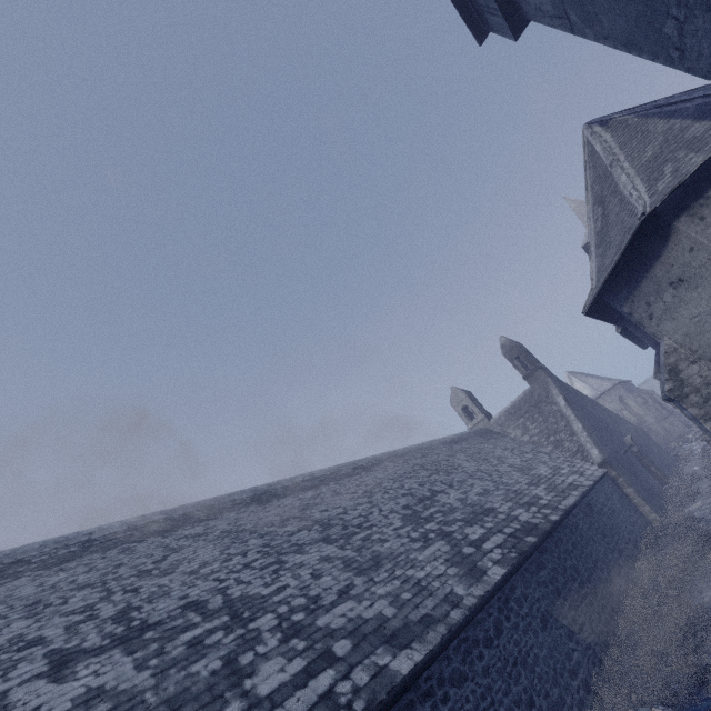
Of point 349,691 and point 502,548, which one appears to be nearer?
point 349,691

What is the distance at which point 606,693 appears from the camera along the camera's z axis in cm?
671

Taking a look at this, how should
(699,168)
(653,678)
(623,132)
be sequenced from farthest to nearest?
(623,132) → (699,168) → (653,678)

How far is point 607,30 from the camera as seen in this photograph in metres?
8.16

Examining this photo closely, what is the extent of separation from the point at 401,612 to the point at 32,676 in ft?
19.2

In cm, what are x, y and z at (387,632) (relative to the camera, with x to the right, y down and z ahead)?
(55, 485, 622)

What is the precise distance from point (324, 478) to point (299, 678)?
10.1 metres

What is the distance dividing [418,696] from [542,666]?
11.0 ft

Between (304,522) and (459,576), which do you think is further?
(304,522)

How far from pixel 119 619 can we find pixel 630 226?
14404 millimetres

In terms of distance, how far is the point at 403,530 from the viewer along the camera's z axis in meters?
10.3

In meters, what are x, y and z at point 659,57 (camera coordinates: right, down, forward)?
(6.64, -6.52, 7.77)

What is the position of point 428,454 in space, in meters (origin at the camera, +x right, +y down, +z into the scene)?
(3.96, 5.41, 19.33)

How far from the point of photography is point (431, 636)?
6.14 metres

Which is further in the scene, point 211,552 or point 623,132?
point 623,132

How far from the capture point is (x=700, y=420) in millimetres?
9164

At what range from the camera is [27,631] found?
246 inches

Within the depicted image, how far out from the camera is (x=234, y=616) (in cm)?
665

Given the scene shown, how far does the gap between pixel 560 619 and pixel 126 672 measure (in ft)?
28.9

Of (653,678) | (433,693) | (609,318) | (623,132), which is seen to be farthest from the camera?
(609,318)

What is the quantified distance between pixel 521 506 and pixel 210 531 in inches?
394

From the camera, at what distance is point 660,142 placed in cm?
898

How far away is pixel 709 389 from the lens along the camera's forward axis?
30.3 ft
